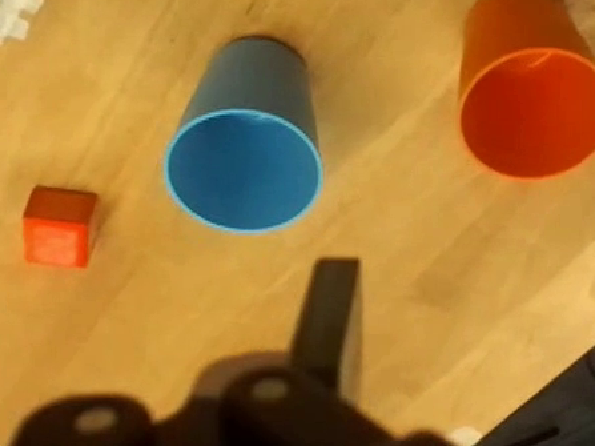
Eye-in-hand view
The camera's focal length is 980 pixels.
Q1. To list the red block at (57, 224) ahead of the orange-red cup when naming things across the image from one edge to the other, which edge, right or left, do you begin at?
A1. Left.

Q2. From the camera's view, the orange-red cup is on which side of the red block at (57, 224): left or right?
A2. Right.

